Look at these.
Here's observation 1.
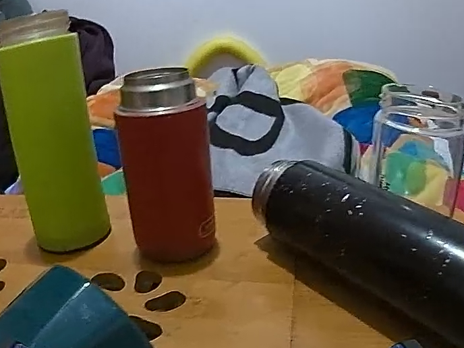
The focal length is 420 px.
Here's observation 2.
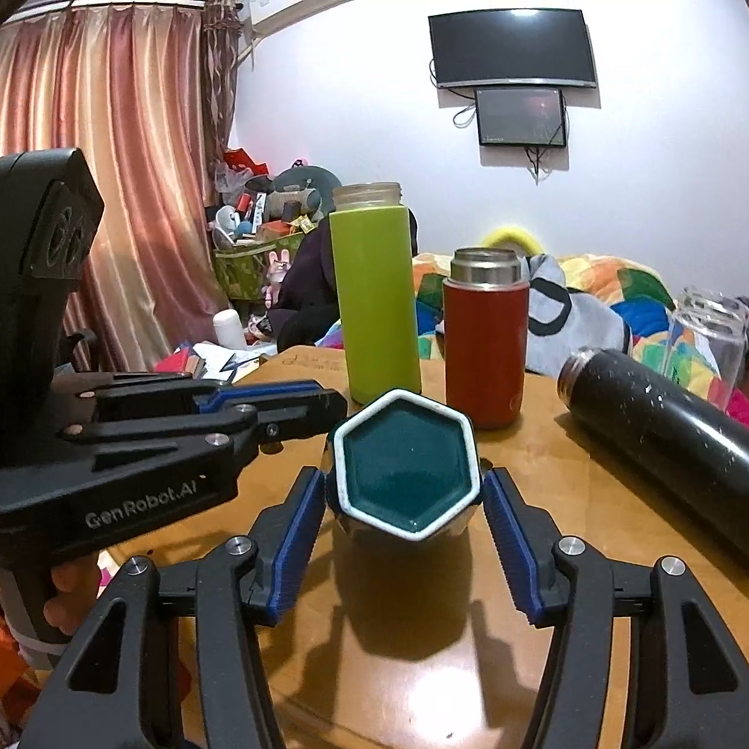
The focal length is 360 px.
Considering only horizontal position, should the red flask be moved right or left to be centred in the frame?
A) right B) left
B

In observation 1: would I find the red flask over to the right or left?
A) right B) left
B

